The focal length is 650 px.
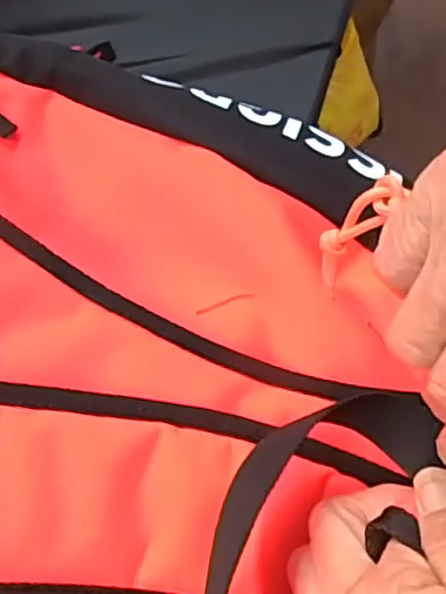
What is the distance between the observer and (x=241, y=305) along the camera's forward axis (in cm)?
32.4

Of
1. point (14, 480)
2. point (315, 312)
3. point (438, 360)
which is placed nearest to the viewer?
point (438, 360)

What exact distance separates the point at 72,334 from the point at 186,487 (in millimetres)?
80

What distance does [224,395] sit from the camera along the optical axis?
29.1 centimetres

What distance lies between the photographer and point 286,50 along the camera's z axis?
1.392 ft

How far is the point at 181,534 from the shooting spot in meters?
0.260

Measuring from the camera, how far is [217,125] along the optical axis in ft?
1.188

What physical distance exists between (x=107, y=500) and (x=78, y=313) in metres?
0.081

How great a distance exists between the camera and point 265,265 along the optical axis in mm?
329

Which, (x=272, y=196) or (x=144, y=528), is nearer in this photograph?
(x=144, y=528)

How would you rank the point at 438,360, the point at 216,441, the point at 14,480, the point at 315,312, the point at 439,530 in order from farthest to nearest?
the point at 315,312 → the point at 216,441 → the point at 14,480 → the point at 439,530 → the point at 438,360

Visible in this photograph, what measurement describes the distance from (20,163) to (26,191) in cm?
1.7

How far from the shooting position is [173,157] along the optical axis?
343 mm

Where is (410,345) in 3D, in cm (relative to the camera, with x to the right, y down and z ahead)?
(5.5, 1.4, 19.4)

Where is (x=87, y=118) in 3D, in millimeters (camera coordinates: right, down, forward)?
(-75, -99, 355)

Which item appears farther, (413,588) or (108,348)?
(108,348)

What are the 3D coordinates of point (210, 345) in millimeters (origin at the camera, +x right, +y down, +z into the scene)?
(-6, 21, 302)

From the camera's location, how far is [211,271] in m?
0.329

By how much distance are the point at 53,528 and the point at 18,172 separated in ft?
0.604

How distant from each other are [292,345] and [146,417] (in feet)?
0.271

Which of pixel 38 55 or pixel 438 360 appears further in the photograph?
pixel 38 55

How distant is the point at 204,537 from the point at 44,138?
0.217 meters

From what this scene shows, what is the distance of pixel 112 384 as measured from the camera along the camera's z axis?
0.910ft
